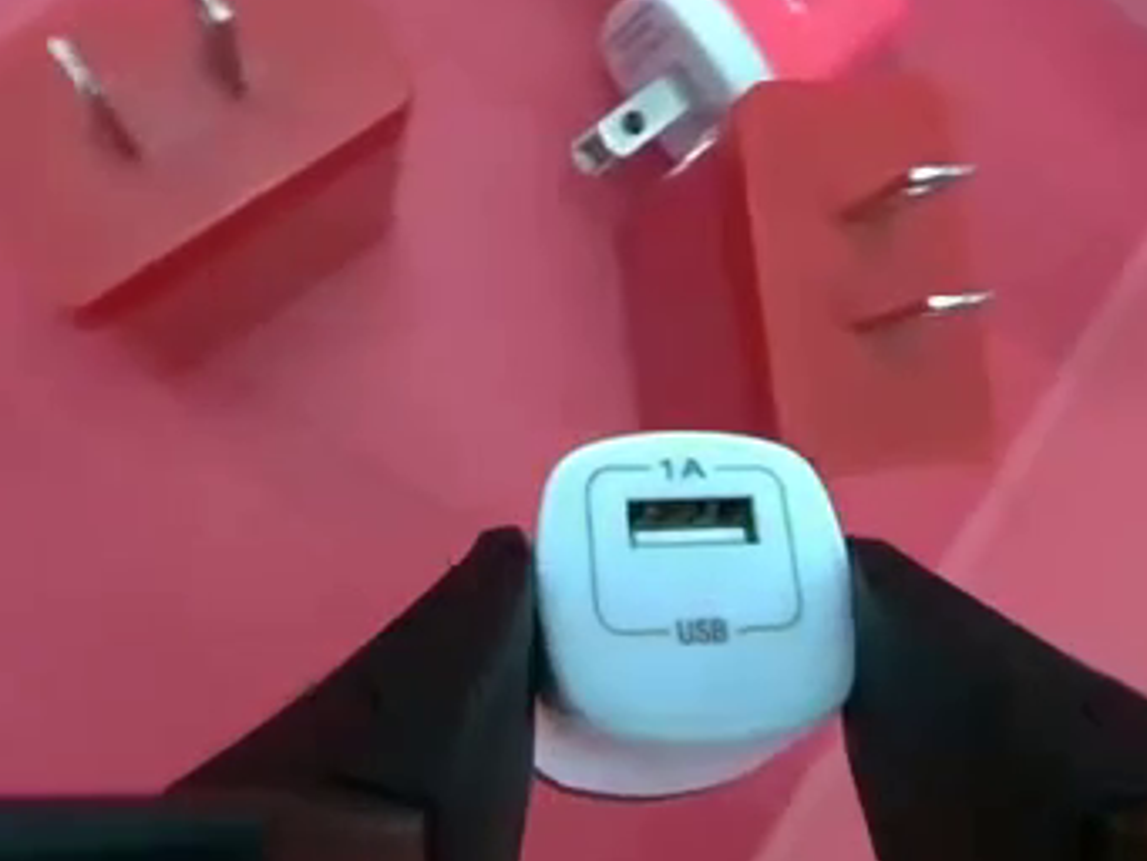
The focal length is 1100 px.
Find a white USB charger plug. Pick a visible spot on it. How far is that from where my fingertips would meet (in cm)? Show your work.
Where the fingertips would meet: pixel (690, 583), depth ≈ 10.9 cm
White USB charger plug: pixel (677, 603), depth ≈ 9.0 cm
Forward = object depth - fingertip depth = 9.0 - 10.9 = -1.9 cm
Right of the fingertips ≈ -0.3 cm
Down from the fingertips ≈ -0.1 cm
Straight-line distance = sqrt(forward^2 + right^2 + down^2) = sqrt((-1.9)^2 + (-0.3)^2 + (-0.1)^2) = 1.9 cm
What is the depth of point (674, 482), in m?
0.09
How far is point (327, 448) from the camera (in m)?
0.16
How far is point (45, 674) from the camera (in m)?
0.15
